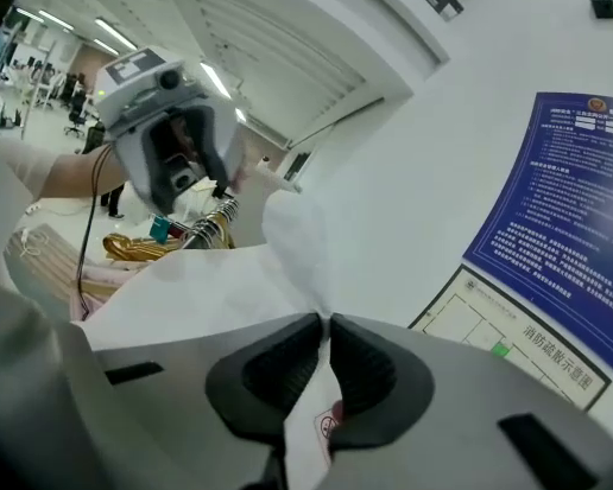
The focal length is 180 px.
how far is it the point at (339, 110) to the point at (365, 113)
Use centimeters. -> Somewhere around 61.1 cm.
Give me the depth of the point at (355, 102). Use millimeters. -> About 1171 mm from the camera.
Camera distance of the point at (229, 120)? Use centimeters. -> Its depth is about 11.0 cm.
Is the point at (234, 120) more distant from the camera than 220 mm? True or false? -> False
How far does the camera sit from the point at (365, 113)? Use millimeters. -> 1073 mm, roughly.
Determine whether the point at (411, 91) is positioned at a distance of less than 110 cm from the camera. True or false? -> True
